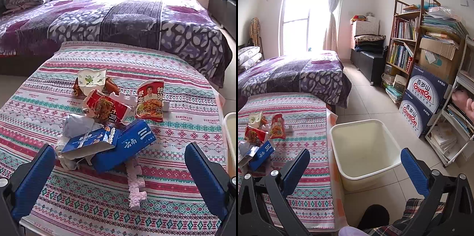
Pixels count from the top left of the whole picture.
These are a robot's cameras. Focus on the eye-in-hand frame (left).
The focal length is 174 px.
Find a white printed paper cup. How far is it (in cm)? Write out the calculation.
Position in the image: (91, 78)
Opposite edges: (77, 82), (105, 82)
Span in the image = 105 - 77 = 28 px
Real span: about 7.5 cm
Distance = focal length * real span / span in the image = 174 * 7.5 / 28 = 46.6 cm
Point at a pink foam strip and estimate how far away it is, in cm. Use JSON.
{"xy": [138, 184], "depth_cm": 25.8}
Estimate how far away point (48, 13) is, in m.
0.98
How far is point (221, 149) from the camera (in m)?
0.31
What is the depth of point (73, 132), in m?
0.34
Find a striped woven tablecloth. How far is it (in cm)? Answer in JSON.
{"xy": [95, 211], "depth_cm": 24.7}
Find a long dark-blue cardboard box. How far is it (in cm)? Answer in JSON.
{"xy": [126, 145], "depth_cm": 28.8}
